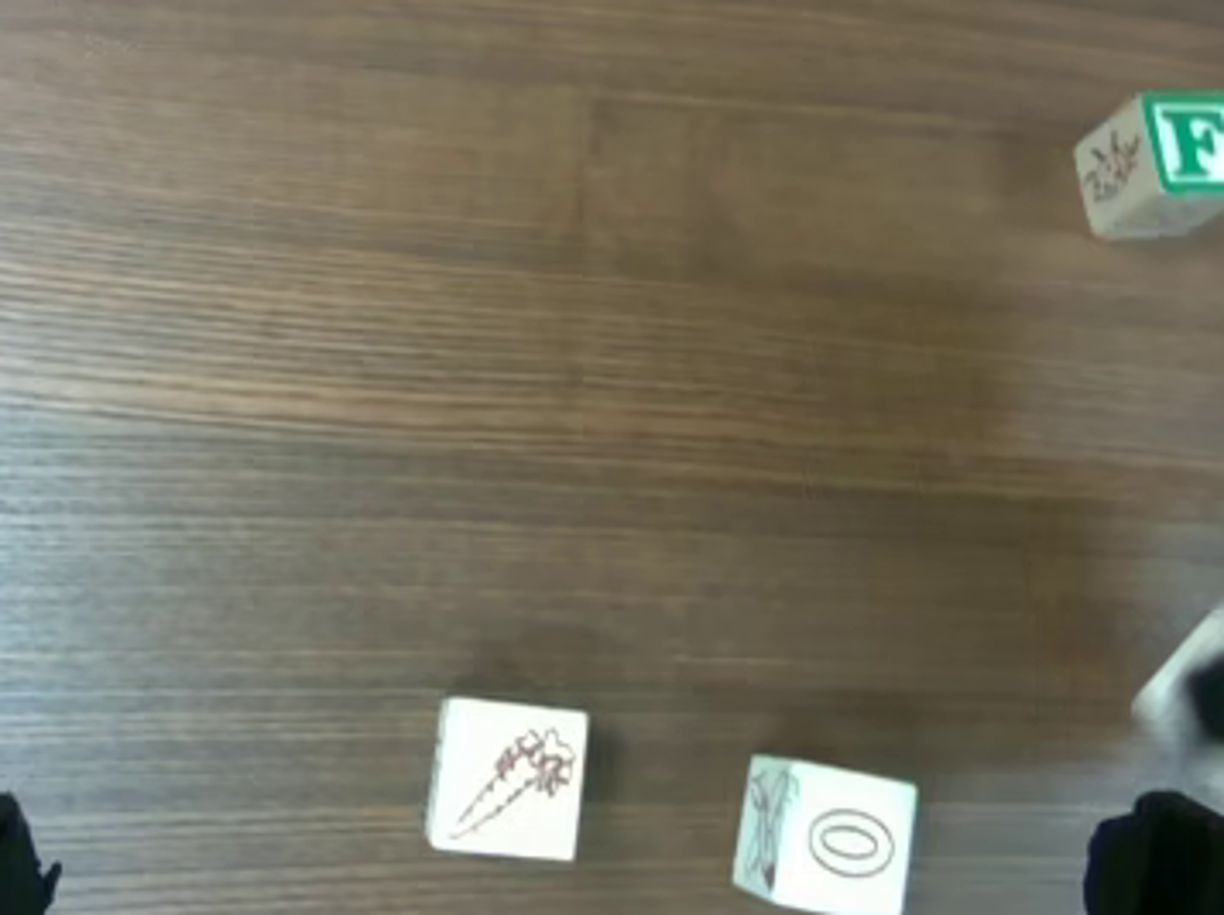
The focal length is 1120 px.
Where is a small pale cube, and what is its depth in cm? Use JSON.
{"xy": [509, 745], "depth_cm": 22.8}
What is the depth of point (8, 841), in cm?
9.1
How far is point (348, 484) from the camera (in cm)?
26.4
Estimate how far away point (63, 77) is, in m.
0.274
